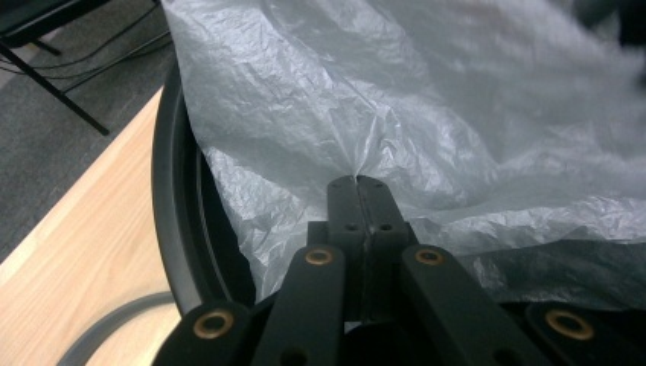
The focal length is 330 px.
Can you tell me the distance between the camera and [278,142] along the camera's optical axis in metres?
0.15

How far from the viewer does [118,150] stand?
0.41m

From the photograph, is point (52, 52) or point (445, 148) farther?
point (52, 52)

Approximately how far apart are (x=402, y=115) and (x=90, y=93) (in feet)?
4.63

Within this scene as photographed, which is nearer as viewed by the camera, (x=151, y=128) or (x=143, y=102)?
(x=151, y=128)

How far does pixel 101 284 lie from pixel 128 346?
7.4 centimetres

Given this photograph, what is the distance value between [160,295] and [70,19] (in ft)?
2.92

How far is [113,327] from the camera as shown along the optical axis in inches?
13.46

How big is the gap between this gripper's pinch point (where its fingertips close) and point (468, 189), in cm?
6.7

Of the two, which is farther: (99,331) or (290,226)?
(99,331)

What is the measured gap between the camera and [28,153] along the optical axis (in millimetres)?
1140

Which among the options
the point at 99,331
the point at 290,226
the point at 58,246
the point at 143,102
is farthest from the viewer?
the point at 143,102

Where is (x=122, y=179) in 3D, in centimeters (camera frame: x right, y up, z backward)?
(-24.1, 0.5, -39.5)

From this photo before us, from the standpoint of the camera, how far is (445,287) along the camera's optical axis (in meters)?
0.06

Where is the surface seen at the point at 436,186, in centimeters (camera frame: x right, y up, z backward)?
(5.1, -0.2, -14.8)

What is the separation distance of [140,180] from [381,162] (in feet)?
1.14

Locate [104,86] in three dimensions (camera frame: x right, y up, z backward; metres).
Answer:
(-0.815, 0.360, -1.220)

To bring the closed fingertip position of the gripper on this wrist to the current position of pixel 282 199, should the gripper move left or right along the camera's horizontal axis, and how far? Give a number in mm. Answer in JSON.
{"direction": "left", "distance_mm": 28}

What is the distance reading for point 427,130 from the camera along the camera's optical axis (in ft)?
0.53

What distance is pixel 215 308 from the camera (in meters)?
0.06

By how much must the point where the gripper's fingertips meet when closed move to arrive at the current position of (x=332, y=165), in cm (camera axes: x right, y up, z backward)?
(-0.5, 1.5, -3.5)

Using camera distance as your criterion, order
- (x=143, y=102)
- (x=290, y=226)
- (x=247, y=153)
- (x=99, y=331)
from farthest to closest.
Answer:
(x=143, y=102) > (x=99, y=331) > (x=247, y=153) > (x=290, y=226)

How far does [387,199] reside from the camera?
0.324ft

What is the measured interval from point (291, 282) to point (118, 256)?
38.0cm

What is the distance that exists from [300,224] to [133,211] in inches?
12.90

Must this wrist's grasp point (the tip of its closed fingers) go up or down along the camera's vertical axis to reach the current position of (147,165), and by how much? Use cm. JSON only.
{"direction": "up", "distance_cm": 2.9}

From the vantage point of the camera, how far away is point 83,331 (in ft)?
1.12
